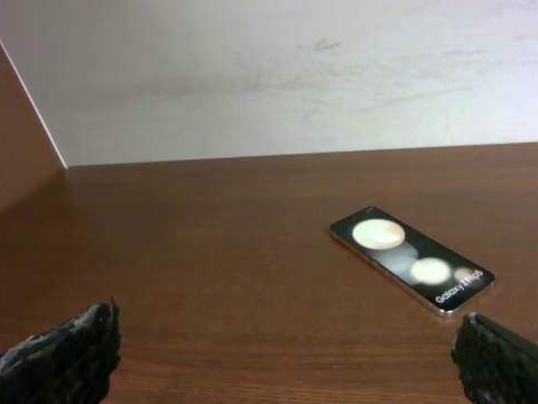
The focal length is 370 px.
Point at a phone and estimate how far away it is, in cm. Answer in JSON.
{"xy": [432, 271], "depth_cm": 34.3}
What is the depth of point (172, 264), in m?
0.407
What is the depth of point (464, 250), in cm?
37.2
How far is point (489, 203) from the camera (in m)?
0.442
